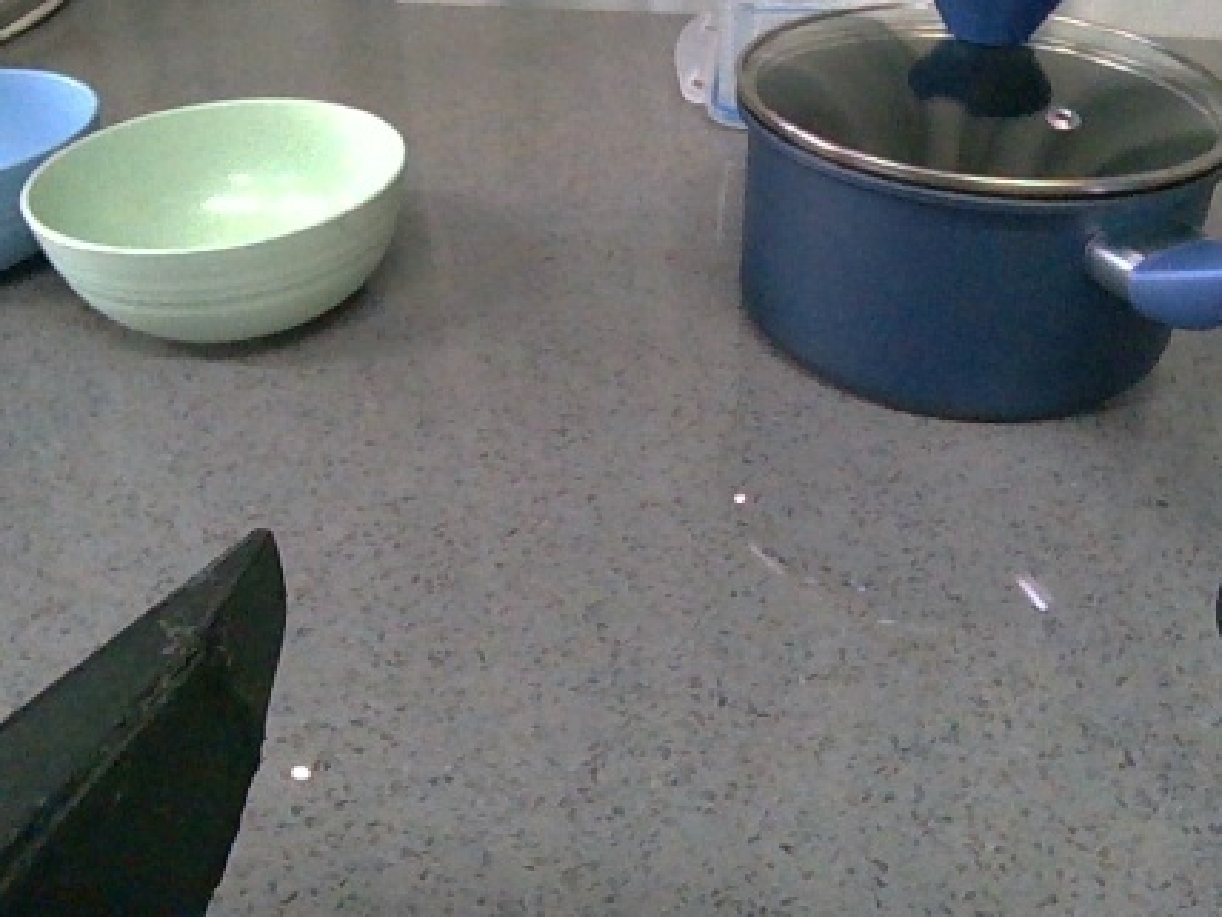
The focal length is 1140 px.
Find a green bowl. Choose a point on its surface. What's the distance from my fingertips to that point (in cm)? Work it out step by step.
Where the fingertips would meet: at (727, 563), depth ≈ 10.0 cm
Green bowl: at (226, 221), depth ≈ 47.4 cm
Ahead = object depth − fingertip depth = 47.4 − 10.0 = 37.4 cm
Right of the fingertips ≈ -18.0 cm
Down from the fingertips ≈ -5.9 cm
Straight-line distance = √(ahead² + right² + down²) = √(37.4² + (-18.0)² + (-5.9)²) = 41.9 cm
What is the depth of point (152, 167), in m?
0.457
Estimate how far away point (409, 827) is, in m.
0.250
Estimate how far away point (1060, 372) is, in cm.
36.4
